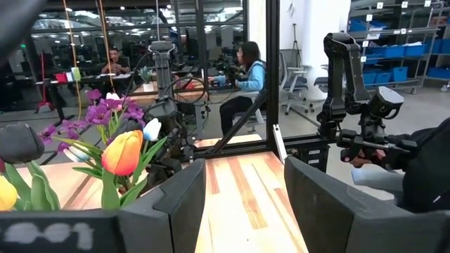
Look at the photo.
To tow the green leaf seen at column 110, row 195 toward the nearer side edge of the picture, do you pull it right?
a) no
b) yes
a
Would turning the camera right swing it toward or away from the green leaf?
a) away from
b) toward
a
